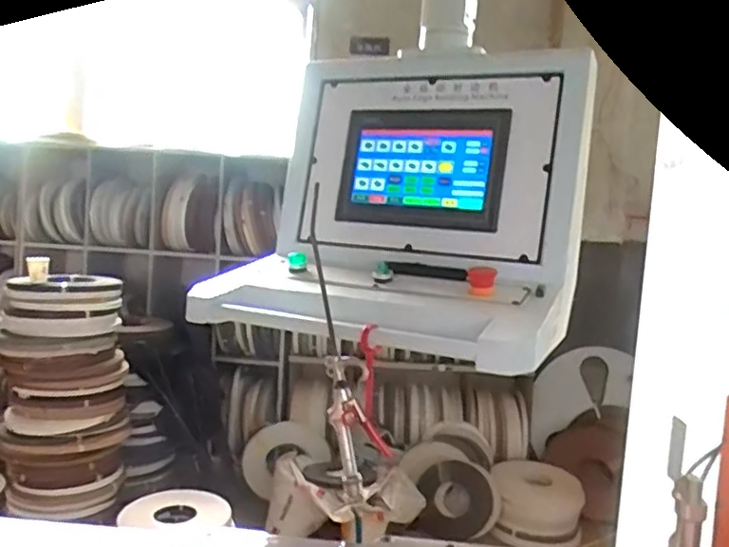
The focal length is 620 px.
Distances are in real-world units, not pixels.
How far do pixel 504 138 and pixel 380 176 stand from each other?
21.4cm

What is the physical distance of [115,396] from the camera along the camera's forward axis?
255.2cm

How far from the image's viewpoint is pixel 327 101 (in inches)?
42.58

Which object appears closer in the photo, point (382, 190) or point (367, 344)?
point (367, 344)

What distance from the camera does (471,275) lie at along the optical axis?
85.3cm

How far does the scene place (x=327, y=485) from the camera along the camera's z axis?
254.8cm

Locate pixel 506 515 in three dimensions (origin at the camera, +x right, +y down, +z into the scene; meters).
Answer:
(0.604, 1.029, 2.643)

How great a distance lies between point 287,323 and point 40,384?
6.177ft

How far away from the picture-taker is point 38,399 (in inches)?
93.60

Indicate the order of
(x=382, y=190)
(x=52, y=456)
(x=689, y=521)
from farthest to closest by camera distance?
(x=52, y=456)
(x=382, y=190)
(x=689, y=521)

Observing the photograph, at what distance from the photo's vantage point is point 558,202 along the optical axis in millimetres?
907

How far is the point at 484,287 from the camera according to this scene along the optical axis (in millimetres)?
834

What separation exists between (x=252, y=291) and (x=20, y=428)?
76.71 inches

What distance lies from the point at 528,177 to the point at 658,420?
60.4 centimetres

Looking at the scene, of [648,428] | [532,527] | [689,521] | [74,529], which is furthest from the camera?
[532,527]

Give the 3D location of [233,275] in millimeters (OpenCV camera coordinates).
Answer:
(-208, 4, 991)

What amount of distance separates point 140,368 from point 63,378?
43.0 cm

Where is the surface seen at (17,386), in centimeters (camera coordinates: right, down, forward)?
(-128.7, 42.1, 230.2)

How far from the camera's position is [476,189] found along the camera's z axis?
3.190ft

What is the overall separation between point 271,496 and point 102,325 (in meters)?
0.952

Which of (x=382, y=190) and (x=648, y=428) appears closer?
(x=382, y=190)

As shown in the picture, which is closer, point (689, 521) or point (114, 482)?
point (689, 521)

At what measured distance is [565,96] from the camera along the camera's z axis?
0.921 m
